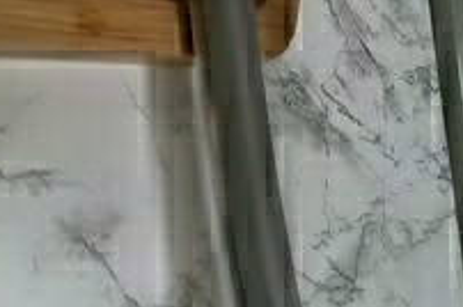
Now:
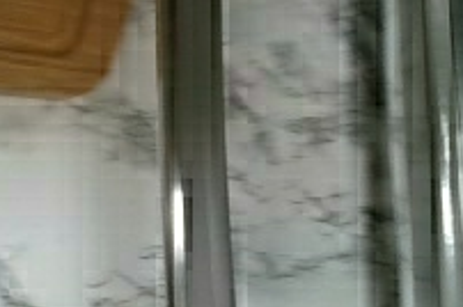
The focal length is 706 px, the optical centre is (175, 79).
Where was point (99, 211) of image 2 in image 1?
hidden
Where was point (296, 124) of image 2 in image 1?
[412, 75]
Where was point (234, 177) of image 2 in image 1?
[373, 140]
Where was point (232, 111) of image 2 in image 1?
[365, 65]
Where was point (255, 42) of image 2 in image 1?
out of view
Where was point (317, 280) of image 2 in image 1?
[442, 241]
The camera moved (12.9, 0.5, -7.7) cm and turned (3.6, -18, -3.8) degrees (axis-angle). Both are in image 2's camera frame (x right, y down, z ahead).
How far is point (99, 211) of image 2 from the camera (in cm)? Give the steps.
In image 1: hidden, so can't triangulate
Estimated depth ≈ 28.6 cm
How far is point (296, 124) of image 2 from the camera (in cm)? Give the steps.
In image 1: (412, 75)
Lens distortion: small
With the camera's turn undone = (412, 75) rotated by (-3.6, 18, 3.8) degrees = (698, 150)
Parallax in x = 698 - 296 = 402 px
Pixels from centre = 698 - 175 = 523 px
Depth = (focal length * move right - pixels from centre * move ahead) / parallax = (706 * 12.9 - 523 * (-7.7)) / 402 = (9107.4 - (-4027.1)) / 402 = 13134.5 / 402 = 32.7 cm
